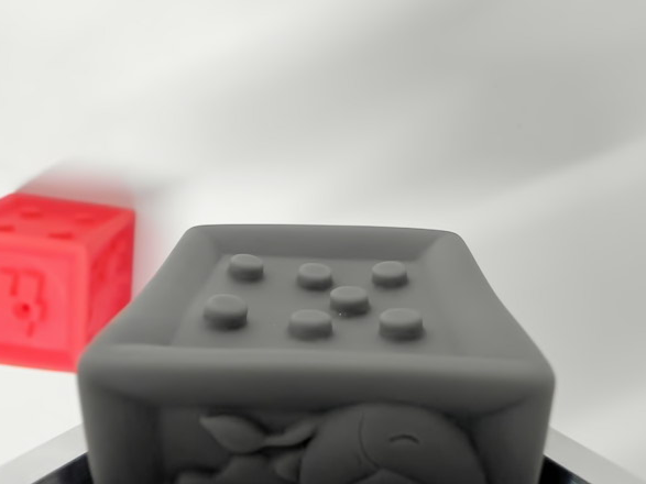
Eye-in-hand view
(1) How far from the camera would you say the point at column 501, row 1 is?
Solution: 22.6 cm from the camera.
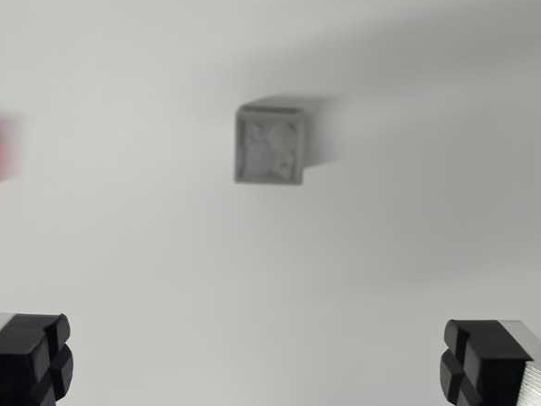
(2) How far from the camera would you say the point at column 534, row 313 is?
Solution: 45.1 cm from the camera.
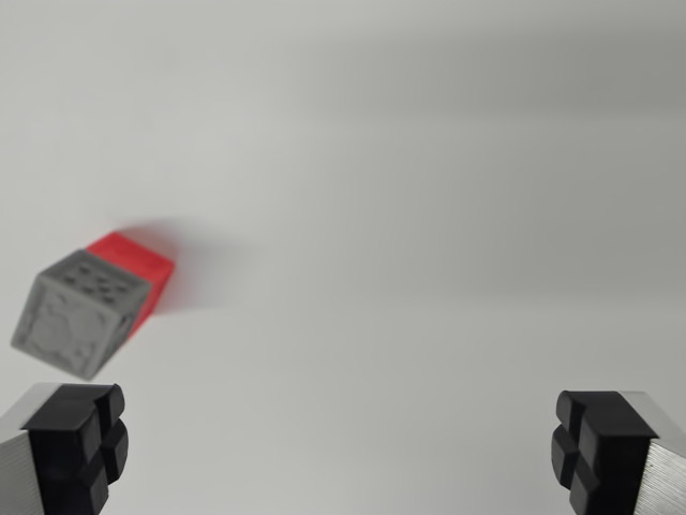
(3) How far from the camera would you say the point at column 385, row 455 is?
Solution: 48.4 cm from the camera.
